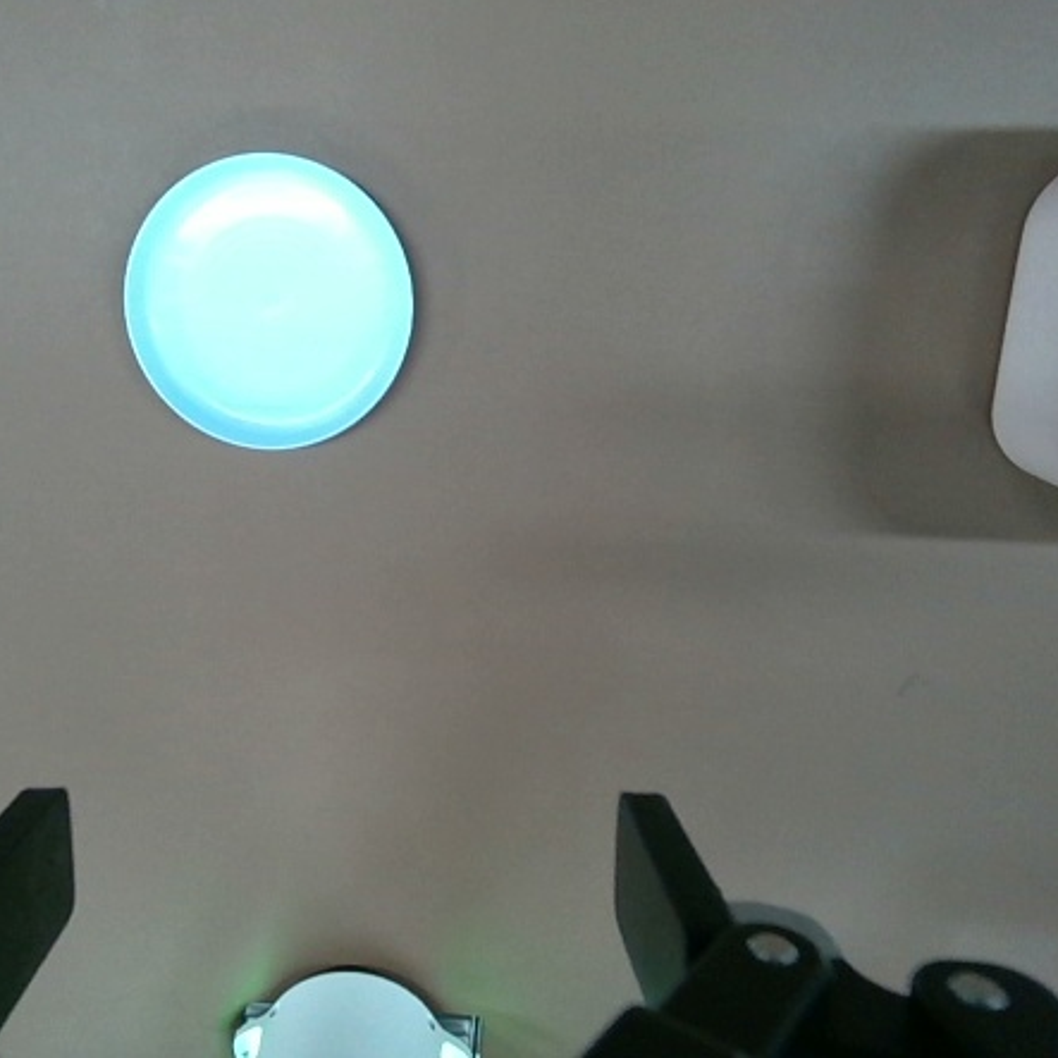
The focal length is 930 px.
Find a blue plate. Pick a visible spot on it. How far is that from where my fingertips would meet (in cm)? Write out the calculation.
Where the fingertips would meet: pixel (343, 844), depth ≈ 16.4 cm
Blue plate: pixel (268, 304), depth ≈ 59.7 cm
Ahead = object depth − fingertip depth = 59.7 − 16.4 = 43.3 cm
Right of the fingertips ≈ -7.5 cm
Down from the fingertips ≈ -18.5 cm
Straight-line distance = √(ahead² + right² + down²) = √(43.3² + (-7.5)² + (-18.5)²) = 47.7 cm
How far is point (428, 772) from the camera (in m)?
0.68
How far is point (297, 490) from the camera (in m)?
0.63
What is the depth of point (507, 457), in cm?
61.8
